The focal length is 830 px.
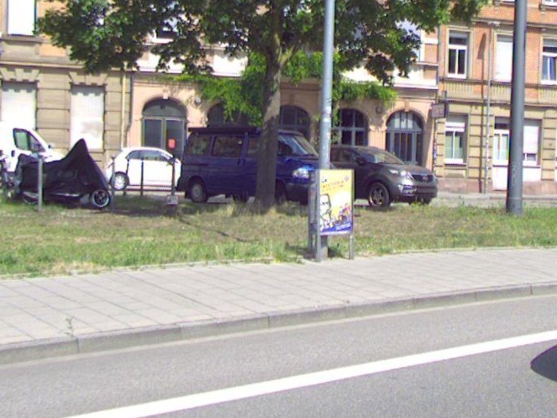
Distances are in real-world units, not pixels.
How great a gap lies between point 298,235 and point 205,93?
749 inches

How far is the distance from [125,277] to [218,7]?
27.4 ft

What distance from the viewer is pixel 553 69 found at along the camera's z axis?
39.5 metres

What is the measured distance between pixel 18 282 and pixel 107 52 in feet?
25.9

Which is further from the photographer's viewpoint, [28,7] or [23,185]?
[28,7]

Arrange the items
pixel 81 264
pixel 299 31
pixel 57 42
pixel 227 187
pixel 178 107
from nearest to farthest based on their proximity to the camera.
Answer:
1. pixel 81 264
2. pixel 57 42
3. pixel 299 31
4. pixel 227 187
5. pixel 178 107

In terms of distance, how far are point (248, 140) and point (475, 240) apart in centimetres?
789

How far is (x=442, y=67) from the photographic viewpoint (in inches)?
1398

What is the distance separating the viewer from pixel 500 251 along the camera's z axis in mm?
13272

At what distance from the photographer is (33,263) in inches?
409

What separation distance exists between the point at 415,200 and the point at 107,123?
14.1 metres

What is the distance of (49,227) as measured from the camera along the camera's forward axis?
45.5 ft

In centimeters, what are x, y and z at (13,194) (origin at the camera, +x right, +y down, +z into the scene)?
(-571, -30, 1795)

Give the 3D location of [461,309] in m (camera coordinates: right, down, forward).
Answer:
(1.99, 1.04, 9.13)

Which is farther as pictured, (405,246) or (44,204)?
(44,204)

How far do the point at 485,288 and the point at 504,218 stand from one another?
334 inches

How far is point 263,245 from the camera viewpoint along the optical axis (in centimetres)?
1208

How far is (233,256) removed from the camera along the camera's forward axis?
11.3 meters

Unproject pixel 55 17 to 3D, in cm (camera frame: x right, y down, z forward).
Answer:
(-416, -345, 1546)

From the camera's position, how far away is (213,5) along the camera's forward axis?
655 inches

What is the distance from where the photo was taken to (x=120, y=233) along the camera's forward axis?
1376 centimetres

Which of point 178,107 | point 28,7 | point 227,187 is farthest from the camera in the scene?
point 178,107

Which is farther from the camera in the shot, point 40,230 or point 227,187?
point 227,187
